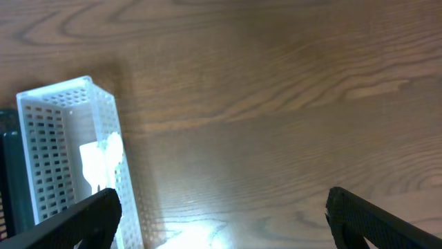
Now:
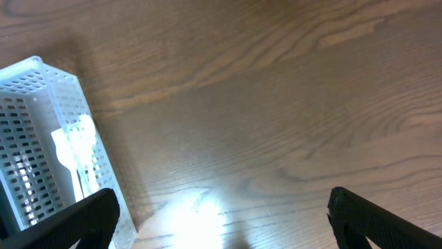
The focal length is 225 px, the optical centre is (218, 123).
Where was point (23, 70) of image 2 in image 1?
[72, 87]
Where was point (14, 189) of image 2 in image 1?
[39, 199]
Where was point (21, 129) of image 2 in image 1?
[54, 140]
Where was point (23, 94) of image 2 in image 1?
[61, 107]
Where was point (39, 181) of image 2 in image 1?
[61, 193]
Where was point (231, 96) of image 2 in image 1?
[257, 134]
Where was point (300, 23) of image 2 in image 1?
[329, 74]
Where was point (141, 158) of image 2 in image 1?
[162, 182]
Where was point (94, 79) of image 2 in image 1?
[130, 101]
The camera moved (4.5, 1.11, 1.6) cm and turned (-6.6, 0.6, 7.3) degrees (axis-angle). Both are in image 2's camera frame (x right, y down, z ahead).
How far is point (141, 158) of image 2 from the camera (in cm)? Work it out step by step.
In image 1: (162, 182)
Lens distortion: small
With the camera's turn undone = (162, 182) rotated by (6.6, -0.6, -7.3) degrees = (167, 162)
Disparity in x = 167 - 141 = 26 px
Pixels from centre = 167 - 218 = -51 px
Depth = (focal length × move right - pixels from centre × move ahead) / disparity = (225 × 4.5 - (-51) × 1.6) / 26 = (1012.5 - (-81.6)) / 26 = 1094.1 / 26 = 42.1 cm
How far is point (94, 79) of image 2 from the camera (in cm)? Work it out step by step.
In image 1: (130, 101)
Lens distortion: small
With the camera's turn undone = (130, 101) rotated by (6.6, -0.6, -7.3) degrees = (122, 86)
Disparity in x = 122 - 94 = 28 px
Pixels from centre = 122 - 218 = -96 px
Depth = (focal length × move right - pixels from centre × move ahead) / disparity = (225 × 4.5 - (-96) × 1.6) / 28 = (1012.5 - (-153.6)) / 28 = 1166.1 / 28 = 41.6 cm
